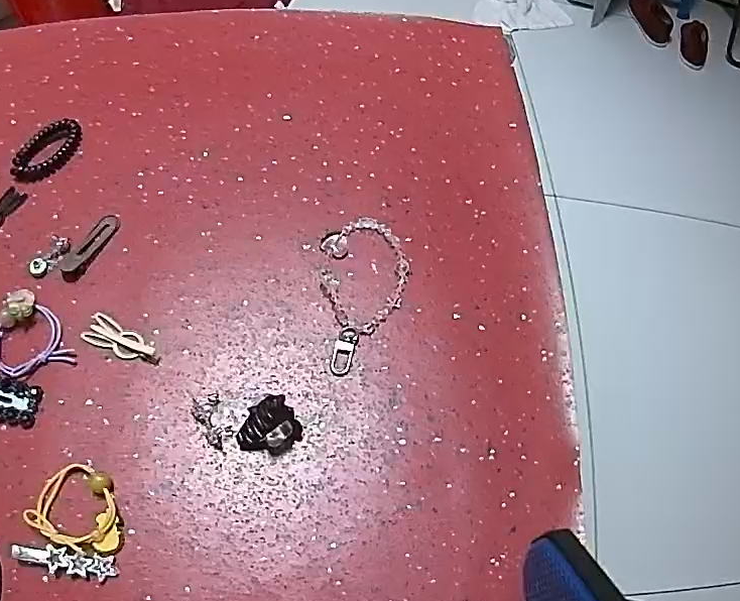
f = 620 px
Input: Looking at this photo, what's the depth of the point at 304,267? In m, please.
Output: About 0.406 m
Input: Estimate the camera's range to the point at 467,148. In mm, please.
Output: About 475 mm
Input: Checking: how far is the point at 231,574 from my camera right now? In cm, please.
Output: About 30.9 cm
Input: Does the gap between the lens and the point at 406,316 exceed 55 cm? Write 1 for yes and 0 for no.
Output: 0
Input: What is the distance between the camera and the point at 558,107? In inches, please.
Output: About 52.6 in
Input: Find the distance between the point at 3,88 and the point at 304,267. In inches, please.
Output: About 13.6 in
